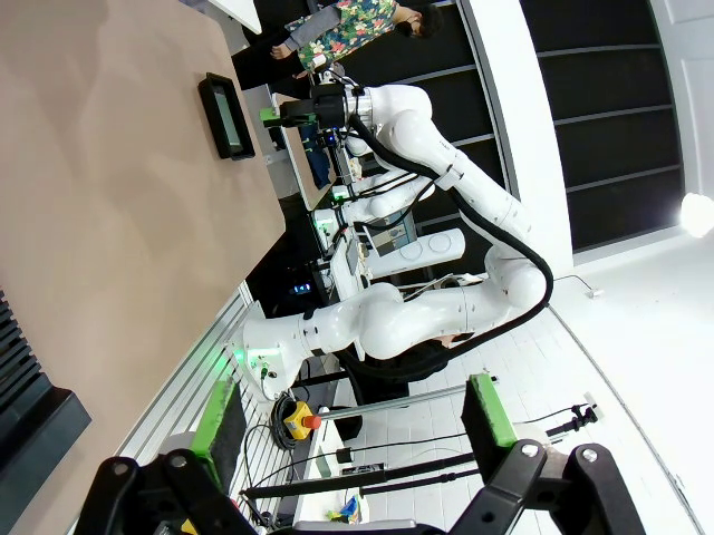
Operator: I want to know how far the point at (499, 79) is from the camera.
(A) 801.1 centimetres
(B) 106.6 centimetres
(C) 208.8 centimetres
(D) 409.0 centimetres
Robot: (D)
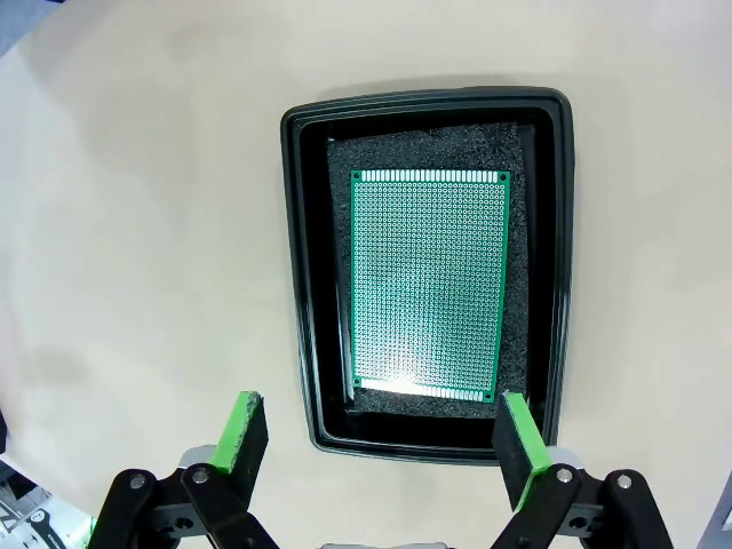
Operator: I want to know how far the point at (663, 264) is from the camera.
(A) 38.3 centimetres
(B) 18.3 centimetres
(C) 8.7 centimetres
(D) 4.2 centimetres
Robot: (B)
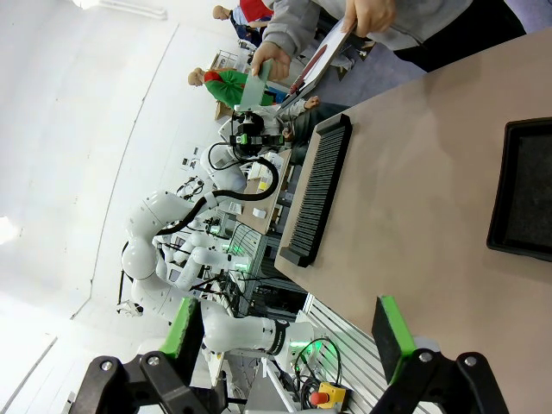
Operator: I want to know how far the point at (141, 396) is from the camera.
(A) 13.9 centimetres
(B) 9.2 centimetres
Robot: (B)
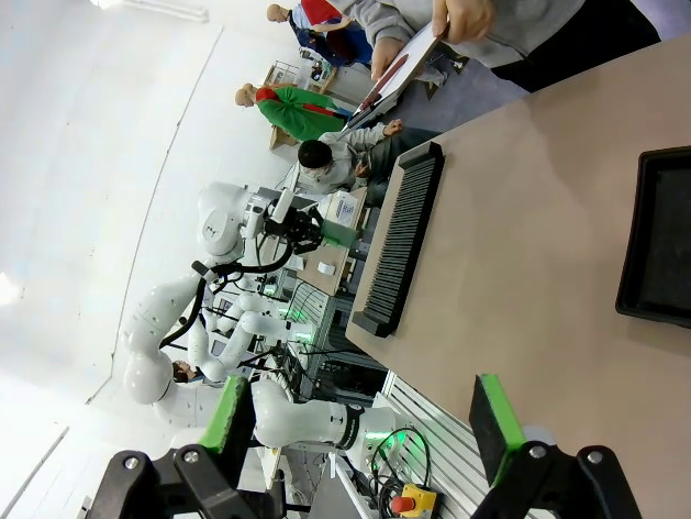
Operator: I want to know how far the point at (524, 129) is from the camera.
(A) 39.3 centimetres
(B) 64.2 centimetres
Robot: (B)
